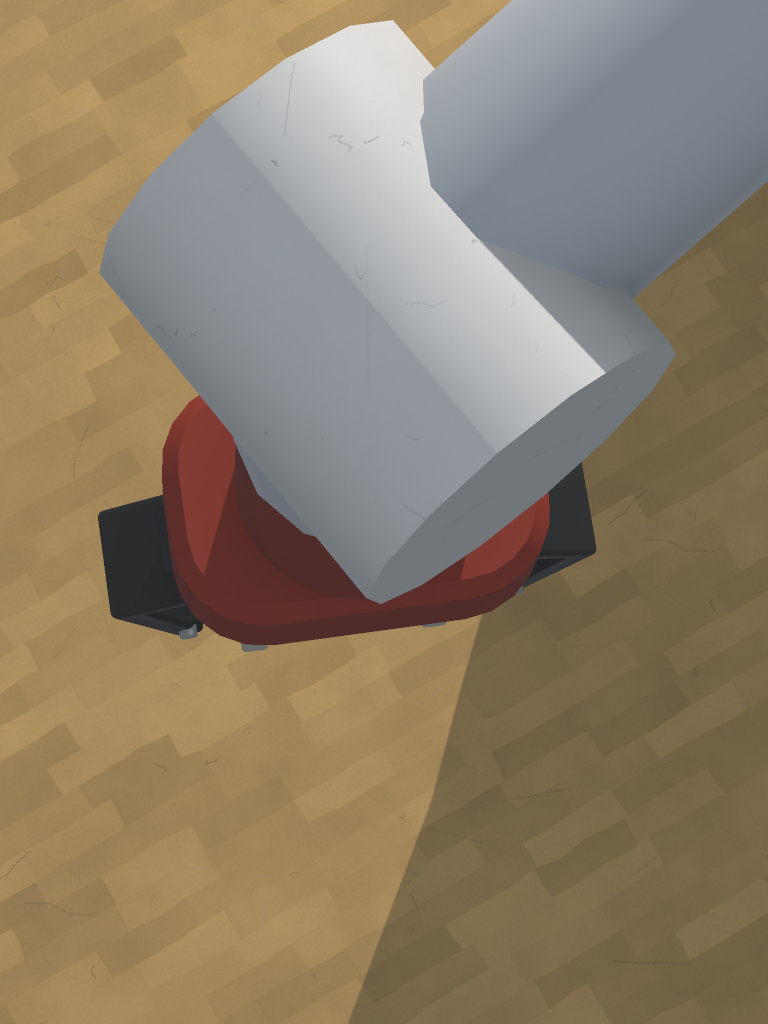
Of the surface at <645, 488> and the surface at <456, 389>, which sits deeper in the scene? surface at <645, 488>
Could you estimate how far the surface at <577, 388> is from the camera in feet? Leave out the unit. 1.8
What's the camera's distance to the surface at <47, 65> in feet? Leave out the unit. 4.1
How far into the scene is the surface at <183, 645>, counting from the camera in feet? Leave out the unit. 3.9
